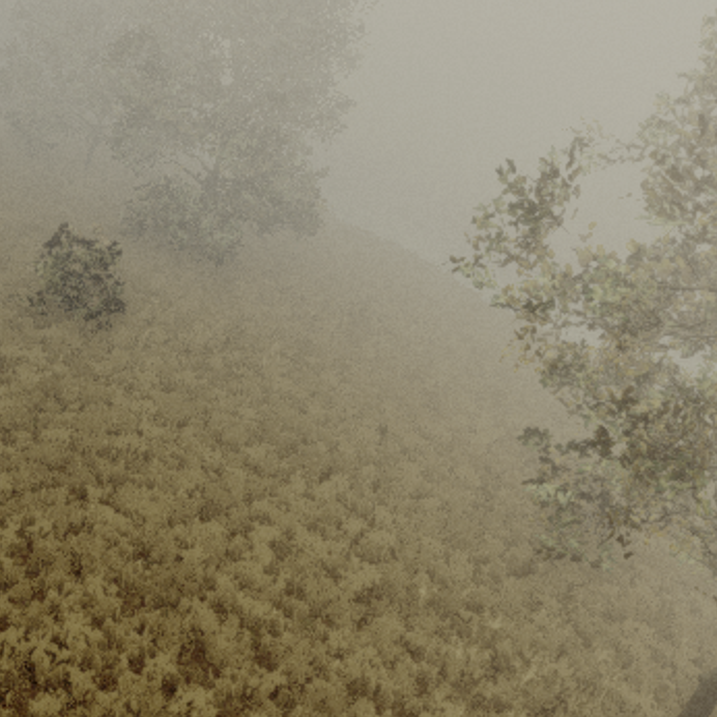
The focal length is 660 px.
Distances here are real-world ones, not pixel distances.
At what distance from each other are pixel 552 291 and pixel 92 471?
29.1ft

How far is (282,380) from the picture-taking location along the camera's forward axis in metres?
19.0

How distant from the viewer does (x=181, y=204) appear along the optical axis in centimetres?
2672

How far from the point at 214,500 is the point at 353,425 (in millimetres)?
6260

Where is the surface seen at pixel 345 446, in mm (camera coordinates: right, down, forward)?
(-434, 2123, 17289)

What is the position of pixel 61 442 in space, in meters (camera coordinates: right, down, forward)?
(-6.05, 1.69, 13.04)

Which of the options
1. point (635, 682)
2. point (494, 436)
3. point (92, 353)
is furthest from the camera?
point (494, 436)

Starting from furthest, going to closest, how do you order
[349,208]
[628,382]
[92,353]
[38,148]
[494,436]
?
1. [349,208]
2. [38,148]
3. [494,436]
4. [92,353]
5. [628,382]

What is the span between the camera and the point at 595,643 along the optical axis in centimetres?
1358

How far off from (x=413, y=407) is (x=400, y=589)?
862 centimetres

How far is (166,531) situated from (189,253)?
1724 cm

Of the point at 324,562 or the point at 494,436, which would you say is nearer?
the point at 324,562

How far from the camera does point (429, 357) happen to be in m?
27.0

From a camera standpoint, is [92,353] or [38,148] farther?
[38,148]

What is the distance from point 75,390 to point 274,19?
52.9 ft

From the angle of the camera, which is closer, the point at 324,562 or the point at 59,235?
the point at 324,562

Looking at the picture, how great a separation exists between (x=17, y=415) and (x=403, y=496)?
8773 mm

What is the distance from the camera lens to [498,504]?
17601 mm

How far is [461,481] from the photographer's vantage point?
17934 millimetres

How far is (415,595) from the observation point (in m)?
13.3
